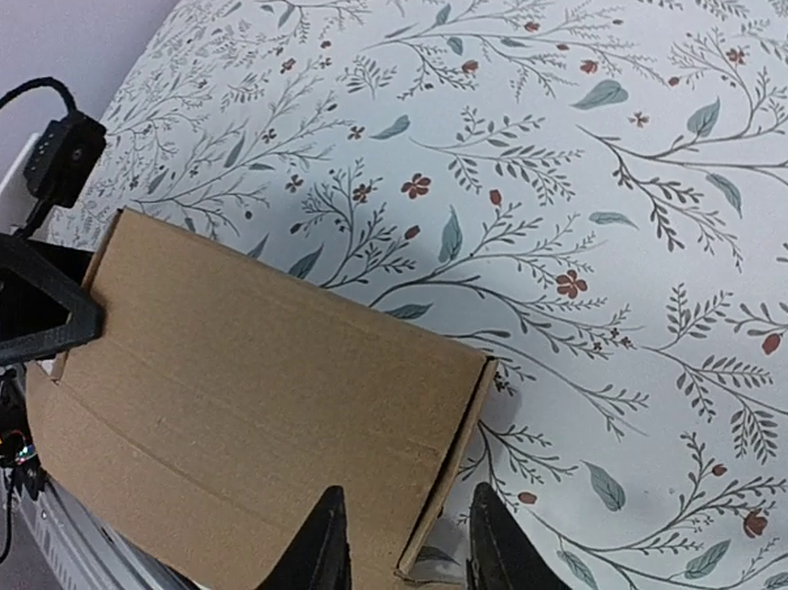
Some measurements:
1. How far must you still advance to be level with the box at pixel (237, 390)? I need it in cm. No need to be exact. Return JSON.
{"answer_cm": 6}
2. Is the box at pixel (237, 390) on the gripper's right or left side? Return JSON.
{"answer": "left"}
